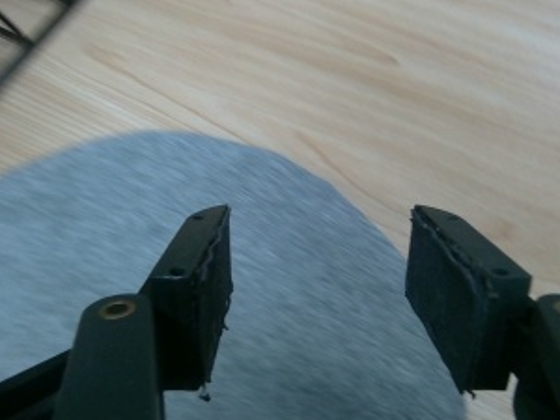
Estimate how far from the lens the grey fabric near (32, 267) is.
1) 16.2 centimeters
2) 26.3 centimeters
1
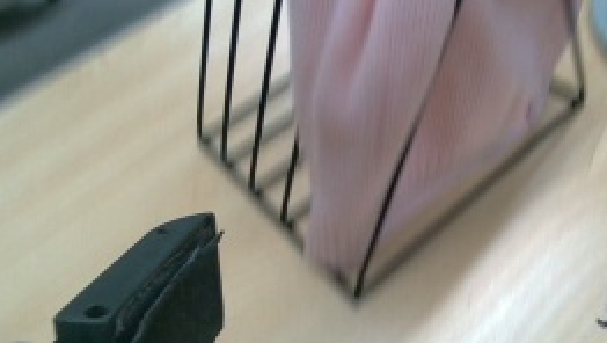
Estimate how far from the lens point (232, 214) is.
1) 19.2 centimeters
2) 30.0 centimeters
2
